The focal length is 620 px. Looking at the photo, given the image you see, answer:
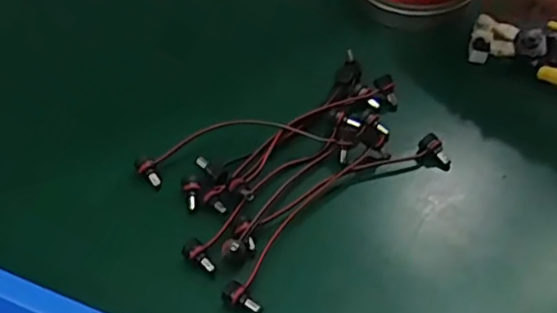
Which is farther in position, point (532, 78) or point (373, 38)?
point (373, 38)

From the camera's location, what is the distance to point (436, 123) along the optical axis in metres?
0.443

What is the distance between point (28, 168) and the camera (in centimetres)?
48.8

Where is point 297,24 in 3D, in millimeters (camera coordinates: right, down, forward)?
(20, -144, 681)

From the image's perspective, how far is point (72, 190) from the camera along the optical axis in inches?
19.52

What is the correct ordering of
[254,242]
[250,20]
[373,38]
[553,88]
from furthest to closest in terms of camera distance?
[250,20], [373,38], [553,88], [254,242]

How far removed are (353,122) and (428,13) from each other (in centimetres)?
12.9

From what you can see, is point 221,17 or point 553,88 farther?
point 221,17

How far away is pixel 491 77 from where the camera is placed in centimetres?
46.9

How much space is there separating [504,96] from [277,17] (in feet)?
0.961

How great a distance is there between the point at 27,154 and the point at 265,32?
1.045ft

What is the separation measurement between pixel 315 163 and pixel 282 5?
30.8 cm

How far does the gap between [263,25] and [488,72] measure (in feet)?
0.985

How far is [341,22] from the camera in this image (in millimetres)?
560

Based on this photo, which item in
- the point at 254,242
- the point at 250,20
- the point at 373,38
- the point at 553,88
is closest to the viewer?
the point at 254,242

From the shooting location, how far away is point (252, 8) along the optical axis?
0.686 metres

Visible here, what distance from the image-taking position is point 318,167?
41.0 centimetres

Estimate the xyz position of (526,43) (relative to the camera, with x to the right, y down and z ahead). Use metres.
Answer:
(0.188, -0.086, 0.478)

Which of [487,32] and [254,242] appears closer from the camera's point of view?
[254,242]

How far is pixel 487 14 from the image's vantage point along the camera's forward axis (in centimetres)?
47.2

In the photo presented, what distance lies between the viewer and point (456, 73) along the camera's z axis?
483 mm

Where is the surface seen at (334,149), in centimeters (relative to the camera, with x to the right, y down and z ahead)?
(3.6, -0.4, 41.0)

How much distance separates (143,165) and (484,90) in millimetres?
259
